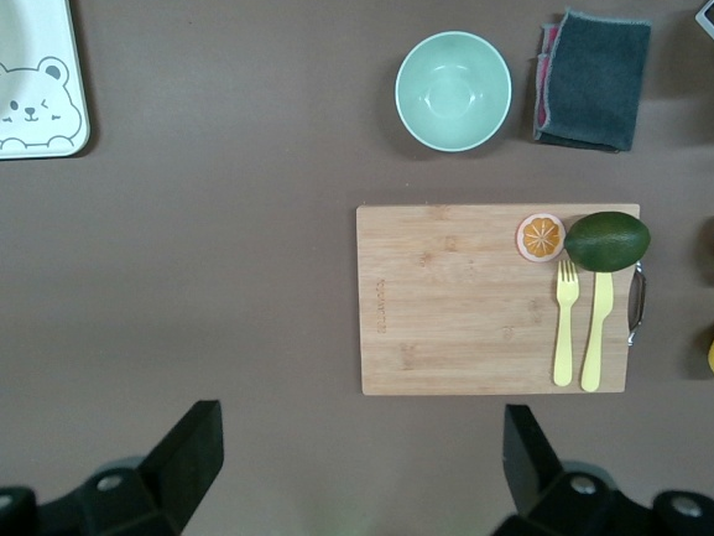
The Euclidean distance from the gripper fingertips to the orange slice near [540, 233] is 17.0 in.
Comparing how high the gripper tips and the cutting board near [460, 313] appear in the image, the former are lower.
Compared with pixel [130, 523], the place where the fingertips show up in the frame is higher.
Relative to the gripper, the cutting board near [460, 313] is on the right.
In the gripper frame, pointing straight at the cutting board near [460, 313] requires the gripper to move down.
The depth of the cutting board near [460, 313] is 22.8 in.
